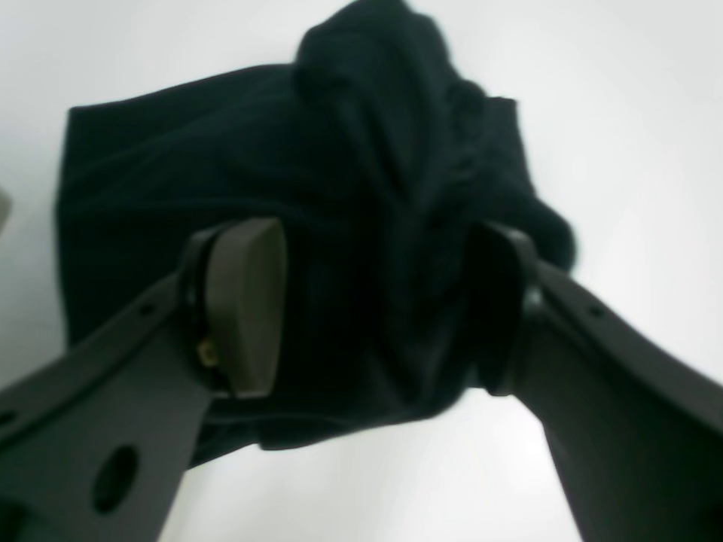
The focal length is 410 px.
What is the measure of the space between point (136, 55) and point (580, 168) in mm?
290

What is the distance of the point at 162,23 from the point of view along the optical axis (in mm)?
261

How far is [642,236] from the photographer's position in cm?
26.4

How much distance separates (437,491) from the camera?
230 millimetres

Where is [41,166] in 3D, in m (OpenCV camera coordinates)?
(-0.184, -0.060, 0.241)

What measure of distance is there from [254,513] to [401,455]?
84 mm

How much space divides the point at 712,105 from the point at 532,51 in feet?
0.45

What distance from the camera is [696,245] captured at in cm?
26.6

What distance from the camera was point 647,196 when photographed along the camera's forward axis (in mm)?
268

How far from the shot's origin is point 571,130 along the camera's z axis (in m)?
0.27

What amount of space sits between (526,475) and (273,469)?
0.14 meters

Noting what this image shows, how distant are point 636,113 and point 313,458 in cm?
30.6

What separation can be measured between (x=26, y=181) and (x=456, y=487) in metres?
0.30

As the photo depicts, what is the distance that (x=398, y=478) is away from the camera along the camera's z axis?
22.9cm

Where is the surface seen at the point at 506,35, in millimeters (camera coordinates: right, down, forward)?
(99, -161, 278)

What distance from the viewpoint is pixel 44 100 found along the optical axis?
0.812 feet

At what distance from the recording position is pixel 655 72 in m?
0.28

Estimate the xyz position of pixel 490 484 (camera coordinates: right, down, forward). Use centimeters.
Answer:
(7.4, 12.2, 23.3)
